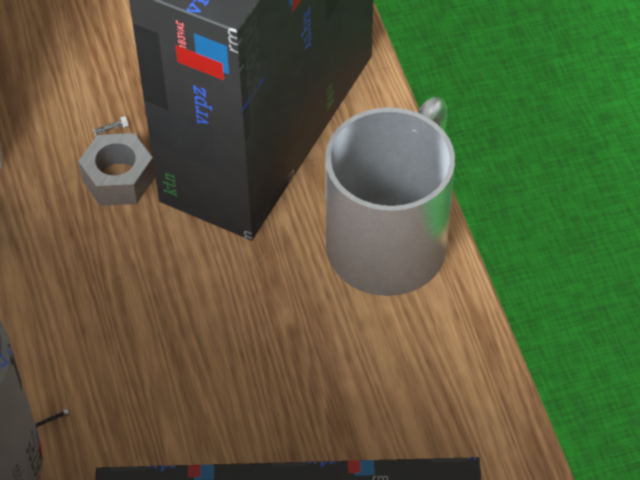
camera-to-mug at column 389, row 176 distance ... 99.7 centimetres
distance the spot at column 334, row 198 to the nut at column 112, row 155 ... 16.8 centimetres
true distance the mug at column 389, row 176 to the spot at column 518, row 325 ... 98.4 centimetres
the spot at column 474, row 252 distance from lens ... 99.5 centimetres
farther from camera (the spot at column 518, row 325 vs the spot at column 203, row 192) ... The spot at column 518, row 325
